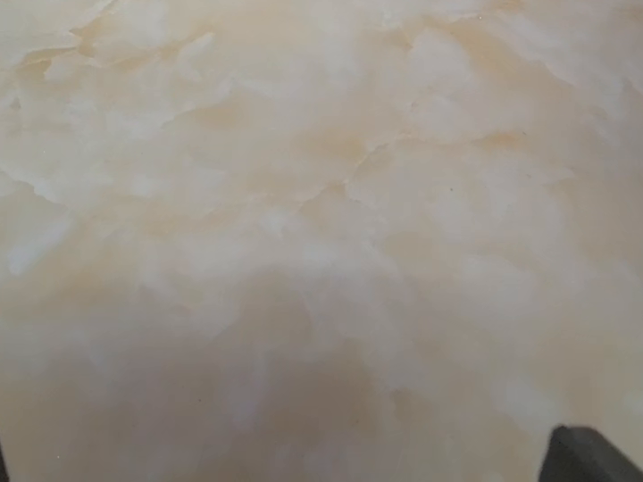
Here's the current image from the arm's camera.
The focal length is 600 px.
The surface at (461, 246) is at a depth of 201mm.
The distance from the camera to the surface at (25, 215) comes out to 196mm.
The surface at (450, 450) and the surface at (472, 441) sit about 7mm from each other.
